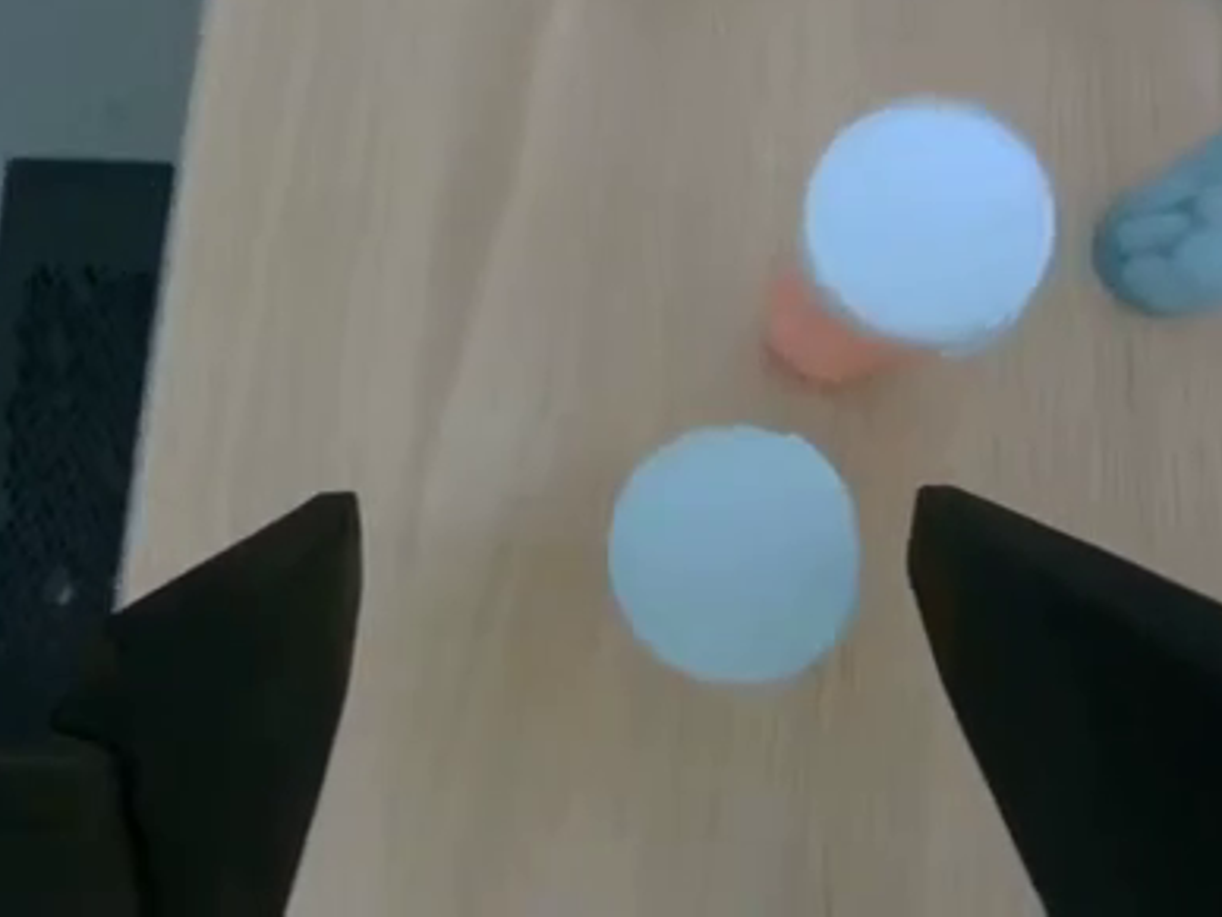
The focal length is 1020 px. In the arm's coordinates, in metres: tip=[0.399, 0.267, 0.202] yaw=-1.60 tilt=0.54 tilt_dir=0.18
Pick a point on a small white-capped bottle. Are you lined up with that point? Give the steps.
Small white-capped bottle: pixel (738, 556)
Where the gripper would land: (636, 538)
Offset right in the picture ≈ 0.011 m
Offset up in the picture ≈ -0.002 m
Picture right, in the arm's axes = (cos(yaw), sin(yaw)) = (cos(-1.60), sin(-1.60)) = (-0.029, -1.000)
Picture up, in the arm's axes = (-sin(yaw), cos(yaw)) = (1.000, -0.029)
Move = offset right · picture right + offset up · picture up = 0.011 · (-0.029, -1.000) + (-0.002) · (1.000, -0.029) = (-0.002, -0.011) m
Goal = tip + move = (0.399, 0.267) + (-0.002, -0.011) = (0.397, 0.256) m
Length of the move = √((-0.002)² + (-0.011)²) = 0.011 m
Lined up (within 0.02 m)? 0.011 < 0.02, so yes
